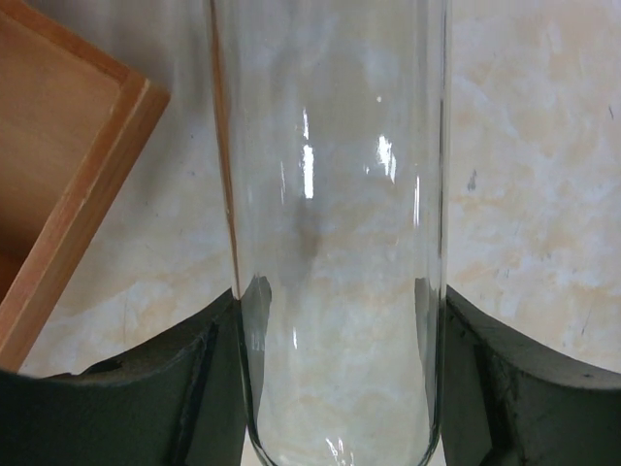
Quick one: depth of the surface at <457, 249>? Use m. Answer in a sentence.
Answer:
The surface at <457, 249> sits about 0.217 m away.
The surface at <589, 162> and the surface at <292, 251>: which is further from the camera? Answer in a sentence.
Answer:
I'd go with the surface at <589, 162>.
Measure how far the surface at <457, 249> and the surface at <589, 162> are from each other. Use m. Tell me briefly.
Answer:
0.091 m or so.
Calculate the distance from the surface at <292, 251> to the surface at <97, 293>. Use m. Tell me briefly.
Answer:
Estimated: 0.100 m.
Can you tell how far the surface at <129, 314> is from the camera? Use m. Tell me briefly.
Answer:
Roughly 0.194 m from the viewpoint.
